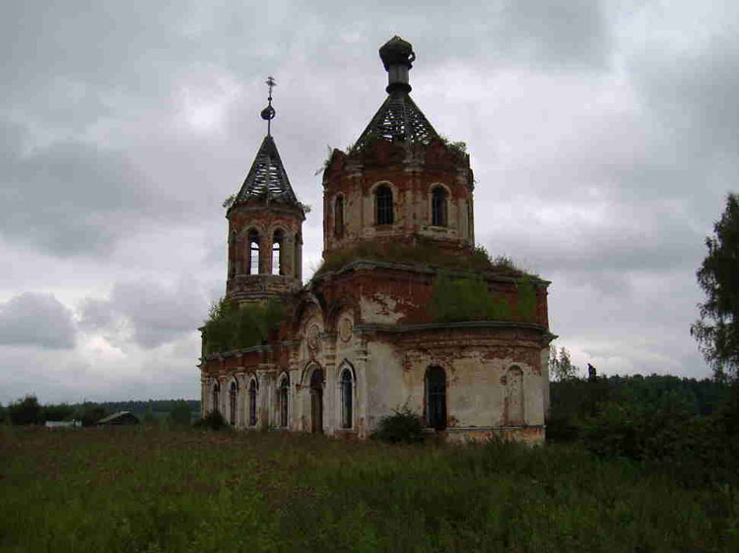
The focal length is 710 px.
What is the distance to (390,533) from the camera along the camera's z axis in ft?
23.4

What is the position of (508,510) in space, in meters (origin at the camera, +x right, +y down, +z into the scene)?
(1.67, 2.80, 8.53)

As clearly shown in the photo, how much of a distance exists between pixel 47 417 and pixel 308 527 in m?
47.1

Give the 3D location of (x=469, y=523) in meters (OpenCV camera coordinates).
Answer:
(1.14, 2.83, 8.15)

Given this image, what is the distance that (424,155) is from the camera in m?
23.4

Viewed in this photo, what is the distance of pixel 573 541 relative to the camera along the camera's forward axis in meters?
6.70

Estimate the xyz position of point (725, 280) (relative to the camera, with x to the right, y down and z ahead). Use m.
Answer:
(13.62, 0.17, 27.27)

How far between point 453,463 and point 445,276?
916 cm

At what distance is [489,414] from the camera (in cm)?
1891

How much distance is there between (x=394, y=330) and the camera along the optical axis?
66.4 ft

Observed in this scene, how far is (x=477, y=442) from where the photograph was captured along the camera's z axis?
17.5 m

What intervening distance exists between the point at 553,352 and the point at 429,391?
75.4ft

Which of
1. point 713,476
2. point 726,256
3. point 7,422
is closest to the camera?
point 713,476

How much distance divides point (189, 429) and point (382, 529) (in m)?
22.4

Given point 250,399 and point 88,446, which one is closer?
point 88,446

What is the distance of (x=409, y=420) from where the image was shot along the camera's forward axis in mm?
19172

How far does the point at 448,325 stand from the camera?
63.5ft

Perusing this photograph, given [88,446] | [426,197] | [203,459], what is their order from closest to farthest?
[203,459] → [88,446] → [426,197]

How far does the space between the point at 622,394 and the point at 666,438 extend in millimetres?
1395

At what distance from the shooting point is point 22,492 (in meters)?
10.3

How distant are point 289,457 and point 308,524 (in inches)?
277

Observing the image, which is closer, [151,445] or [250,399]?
[151,445]
